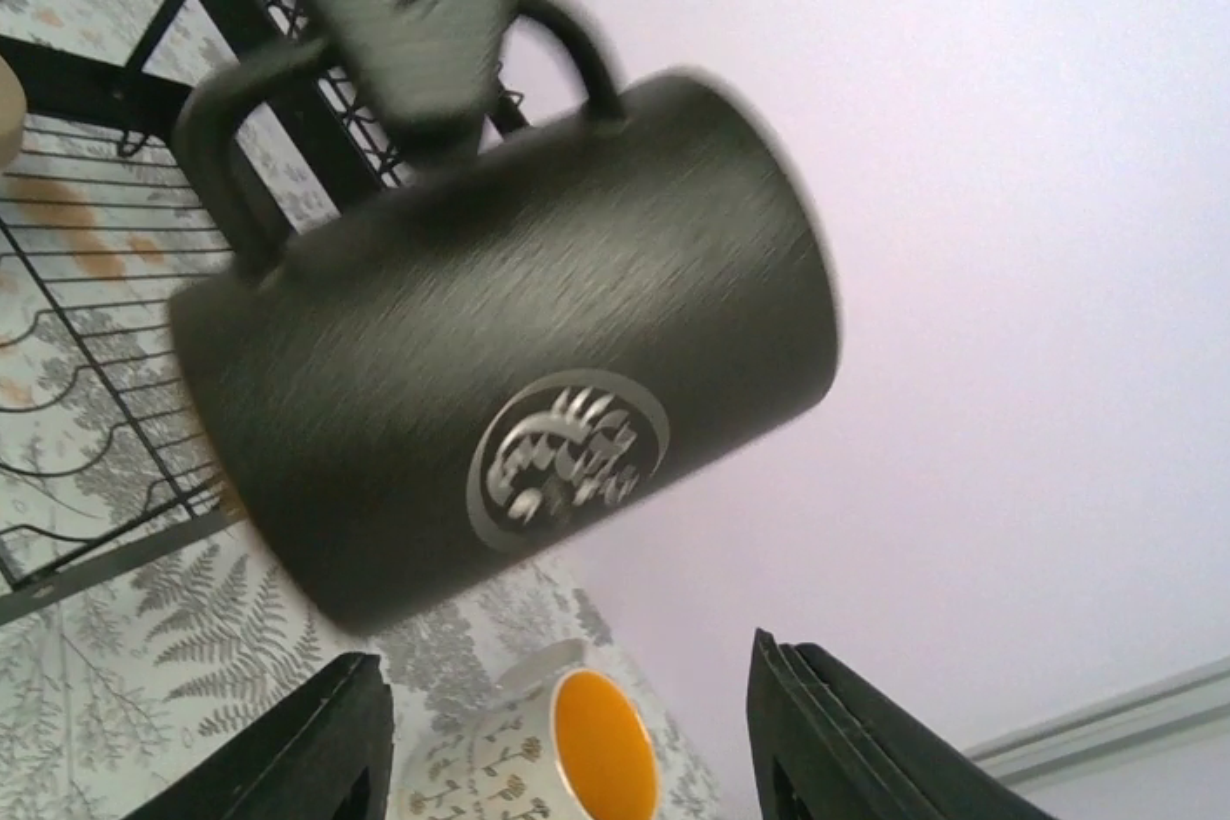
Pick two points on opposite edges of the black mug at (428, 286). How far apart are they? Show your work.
Physical size: about 11.6 cm
Endpoints: (191, 406), (752, 125)
Size in the image = sqrt((752 - 191)^2 + (406 - 125)^2) = 627 px
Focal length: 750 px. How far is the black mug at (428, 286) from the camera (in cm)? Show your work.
Depth = focal length * physical size / size in the image = 750 * 11.6 / 627 = 13.9 cm
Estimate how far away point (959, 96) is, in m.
0.489
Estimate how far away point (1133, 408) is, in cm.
49.2
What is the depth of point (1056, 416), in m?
0.509
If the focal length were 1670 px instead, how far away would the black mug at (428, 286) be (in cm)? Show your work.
Depth = focal length * physical size / size in the image = 1670 * 11.6 / 627 = 30.9 cm
